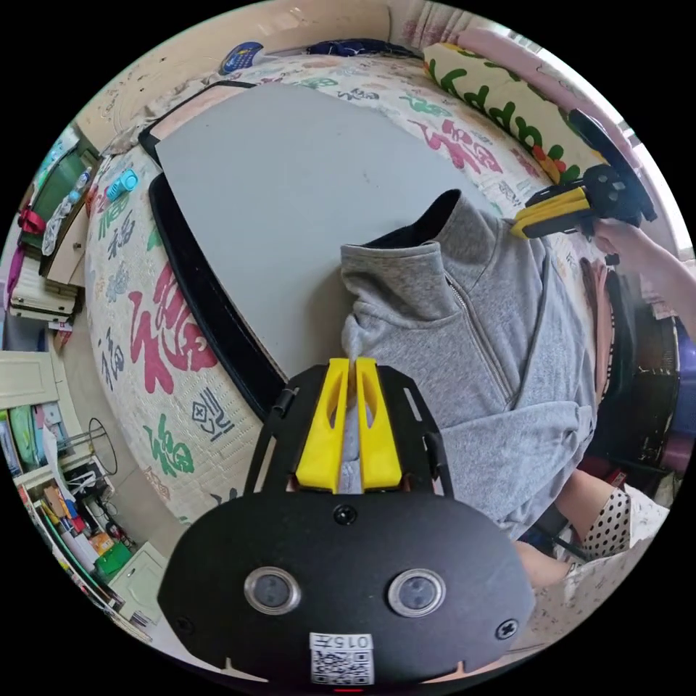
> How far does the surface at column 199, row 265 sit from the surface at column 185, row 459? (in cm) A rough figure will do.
Close to 39 cm.
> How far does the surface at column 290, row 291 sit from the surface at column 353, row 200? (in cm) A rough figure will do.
Close to 22 cm.
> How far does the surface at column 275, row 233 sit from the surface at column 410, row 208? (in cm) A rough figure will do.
Close to 26 cm.
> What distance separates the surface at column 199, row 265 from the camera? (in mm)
Roughly 300 mm.
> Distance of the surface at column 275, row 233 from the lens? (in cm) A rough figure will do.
It's about 31 cm away.
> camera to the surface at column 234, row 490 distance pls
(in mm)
The camera is 314 mm from the surface at column 234, row 490.
